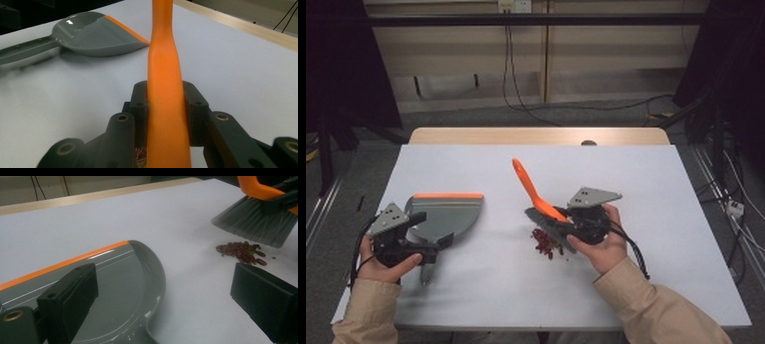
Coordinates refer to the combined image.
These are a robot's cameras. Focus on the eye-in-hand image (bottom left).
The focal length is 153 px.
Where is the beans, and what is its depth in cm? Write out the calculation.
Location: (242, 252)
Opposite edges: (216, 249), (265, 254)
Size in the image = sqrt((265 - 216)**2 + (254 - 249)**2) = 49 px
Physical size ~ 9.0 cm
Distance = focal length * physical size / size in the image = 153 * 9.0 / 49 = 28.1 cm
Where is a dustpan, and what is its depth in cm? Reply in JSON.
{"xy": [133, 281], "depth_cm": 20.2}
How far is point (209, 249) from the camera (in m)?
0.271
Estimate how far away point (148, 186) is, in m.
0.537
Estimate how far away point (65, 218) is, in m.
0.299
